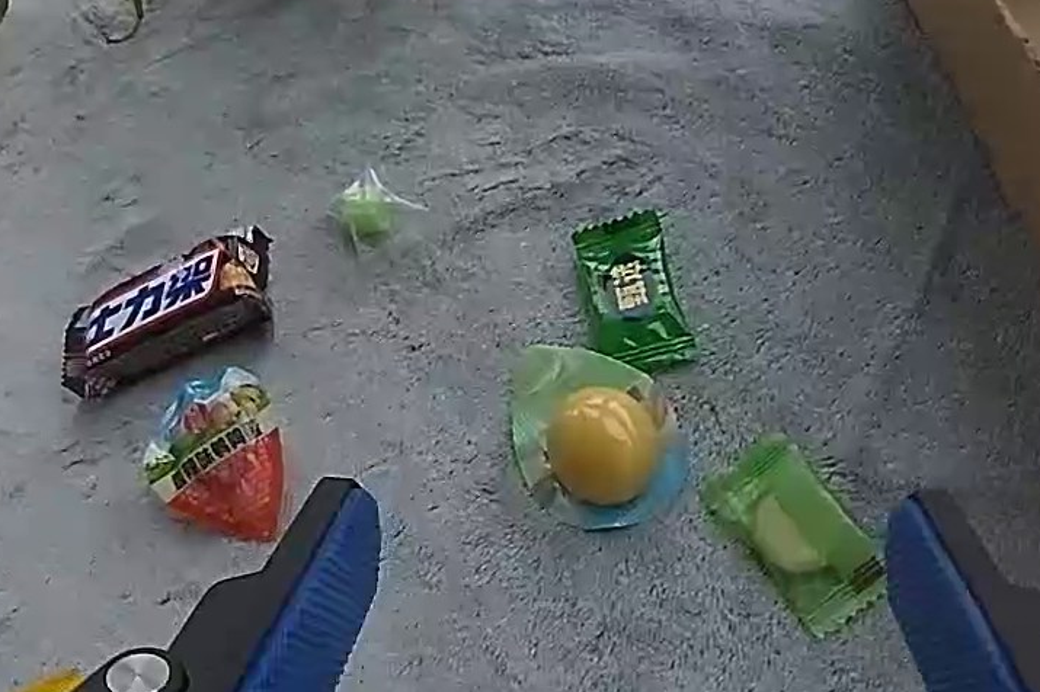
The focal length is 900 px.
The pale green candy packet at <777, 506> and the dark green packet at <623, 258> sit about 81 mm from each other.
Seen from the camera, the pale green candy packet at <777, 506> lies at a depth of 196 mm.
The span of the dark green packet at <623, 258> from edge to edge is 24 mm.
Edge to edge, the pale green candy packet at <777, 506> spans 23 mm.
